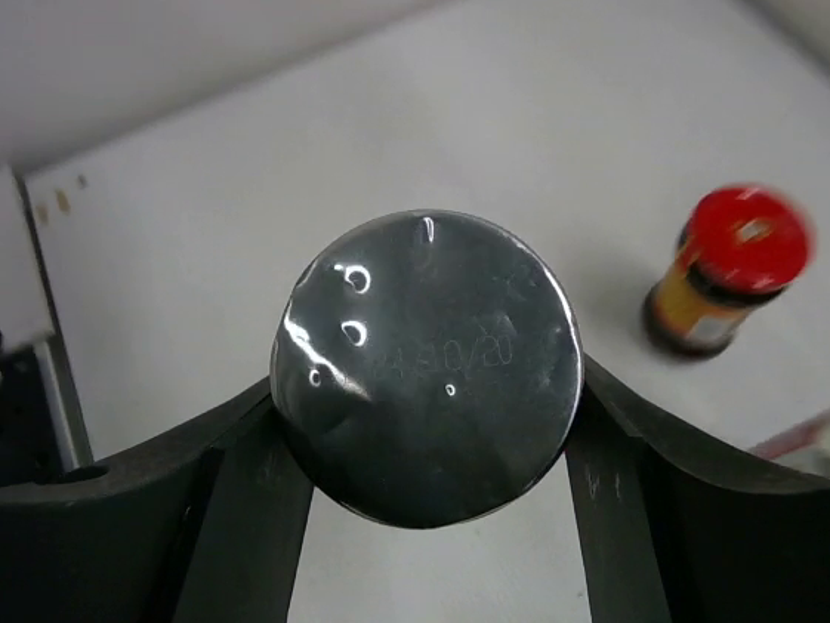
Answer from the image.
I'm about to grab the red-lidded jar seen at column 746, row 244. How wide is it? Approx. 0.059 m.
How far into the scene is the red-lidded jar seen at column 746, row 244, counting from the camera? Approx. 0.313 m.
